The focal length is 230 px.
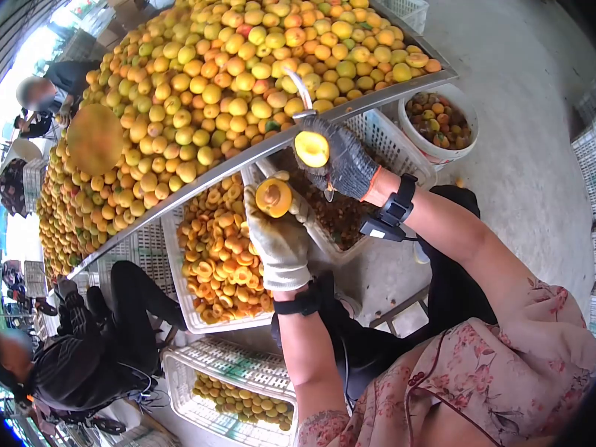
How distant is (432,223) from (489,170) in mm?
701

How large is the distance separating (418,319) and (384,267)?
25.0 centimetres

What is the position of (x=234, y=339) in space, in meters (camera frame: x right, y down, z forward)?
(-0.265, 0.501, 0.864)

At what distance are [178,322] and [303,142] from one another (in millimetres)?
899

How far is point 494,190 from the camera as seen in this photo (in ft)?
2.059

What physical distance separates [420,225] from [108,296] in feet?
3.976

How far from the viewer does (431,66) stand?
1.106 feet

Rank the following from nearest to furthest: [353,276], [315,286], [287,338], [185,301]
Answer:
[287,338]
[315,286]
[185,301]
[353,276]

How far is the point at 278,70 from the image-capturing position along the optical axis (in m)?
0.400

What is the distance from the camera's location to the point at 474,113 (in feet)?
1.553

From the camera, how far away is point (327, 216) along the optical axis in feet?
2.513

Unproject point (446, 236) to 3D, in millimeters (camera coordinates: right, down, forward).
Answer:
(204, 21, 266)

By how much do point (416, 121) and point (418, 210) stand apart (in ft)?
1.521

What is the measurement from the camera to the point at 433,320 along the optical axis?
16.97 inches

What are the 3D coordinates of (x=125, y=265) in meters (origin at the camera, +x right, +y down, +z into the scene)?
(-0.601, 0.155, 0.628)

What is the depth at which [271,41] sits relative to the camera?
35.9cm

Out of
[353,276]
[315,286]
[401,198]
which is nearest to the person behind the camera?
[401,198]

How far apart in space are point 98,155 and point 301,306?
64.7 centimetres

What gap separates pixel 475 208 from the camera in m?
0.332

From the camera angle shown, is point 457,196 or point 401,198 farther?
point 457,196

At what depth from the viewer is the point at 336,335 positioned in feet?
1.195

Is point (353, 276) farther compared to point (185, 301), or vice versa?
point (353, 276)

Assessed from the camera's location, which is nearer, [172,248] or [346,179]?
[346,179]
